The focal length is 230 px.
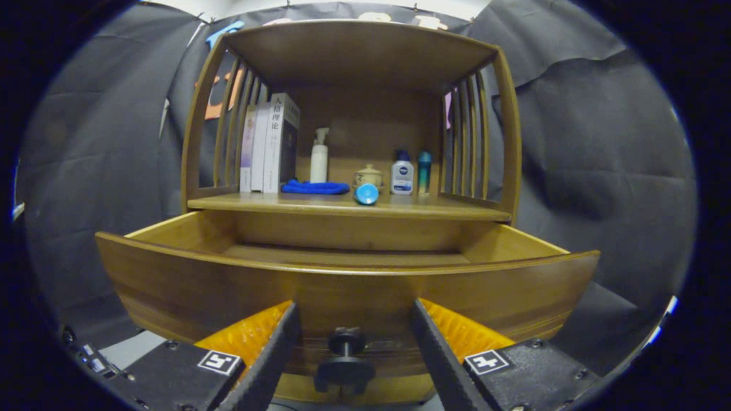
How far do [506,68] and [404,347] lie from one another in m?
0.49

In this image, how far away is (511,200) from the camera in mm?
325

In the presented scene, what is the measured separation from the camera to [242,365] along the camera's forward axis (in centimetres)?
5.9

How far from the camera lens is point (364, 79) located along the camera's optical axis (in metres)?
0.56

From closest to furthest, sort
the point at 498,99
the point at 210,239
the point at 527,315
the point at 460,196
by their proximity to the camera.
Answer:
1. the point at 527,315
2. the point at 210,239
3. the point at 460,196
4. the point at 498,99

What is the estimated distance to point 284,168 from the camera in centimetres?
52.7

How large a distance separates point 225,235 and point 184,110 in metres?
1.01

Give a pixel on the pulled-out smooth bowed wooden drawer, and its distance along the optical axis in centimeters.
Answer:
(194, 289), 12.9 centimeters

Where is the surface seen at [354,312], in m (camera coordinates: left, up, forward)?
(0.007, -0.081, 0.138)

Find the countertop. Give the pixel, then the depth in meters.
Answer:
[323, 204], 0.341 meters

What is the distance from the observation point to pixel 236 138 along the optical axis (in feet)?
1.48

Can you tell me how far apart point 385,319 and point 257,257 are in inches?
12.35

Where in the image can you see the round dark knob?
[343, 367]

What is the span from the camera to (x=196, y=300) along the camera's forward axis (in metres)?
0.13

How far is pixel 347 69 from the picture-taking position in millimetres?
489

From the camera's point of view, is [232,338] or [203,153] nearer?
[232,338]

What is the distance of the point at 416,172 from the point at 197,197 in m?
0.56

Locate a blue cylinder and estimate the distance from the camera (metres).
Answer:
(366, 194), 0.331 metres

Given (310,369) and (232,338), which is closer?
(232,338)

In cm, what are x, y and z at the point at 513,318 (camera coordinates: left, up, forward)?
(-13.4, -11.4, 15.0)

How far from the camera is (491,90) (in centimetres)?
87.5
